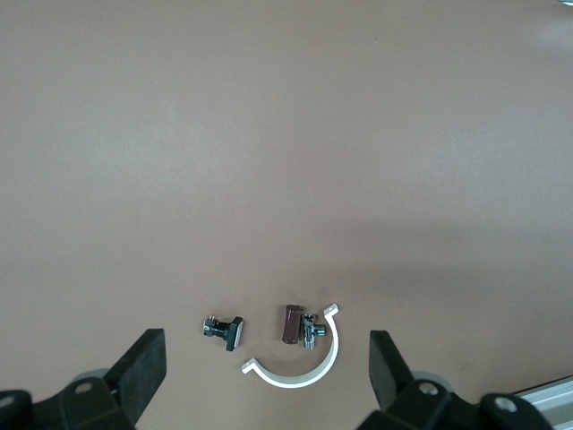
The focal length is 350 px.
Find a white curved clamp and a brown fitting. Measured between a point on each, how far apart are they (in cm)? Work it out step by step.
White curved clamp: at (304, 375), depth ~ 61.9 cm
Brown fitting: at (290, 322), depth ~ 58.9 cm
Gap in the image plane ~ 10.7 cm
Depth gap = 61.9 - 58.9 = 3.0 cm
Straight-line distance = sqrt(gap in the image plane**2 + depth gap**2) = sqrt(10.7**2 + 3.0**2) = 11.1 cm
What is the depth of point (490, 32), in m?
0.575
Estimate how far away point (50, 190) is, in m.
0.575
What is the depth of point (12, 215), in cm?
57.6
